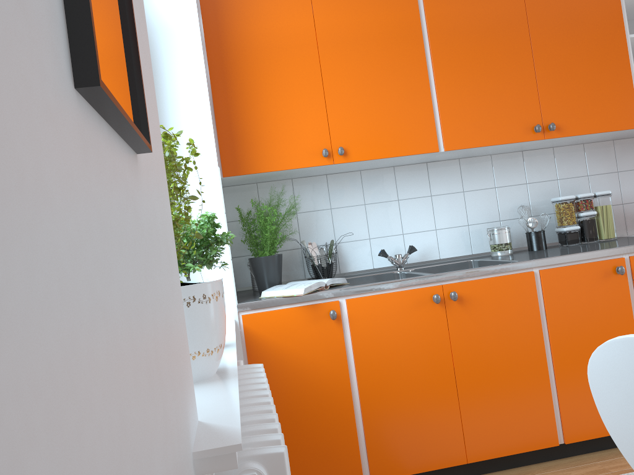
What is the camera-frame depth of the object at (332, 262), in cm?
278.6
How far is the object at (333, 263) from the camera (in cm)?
280.7
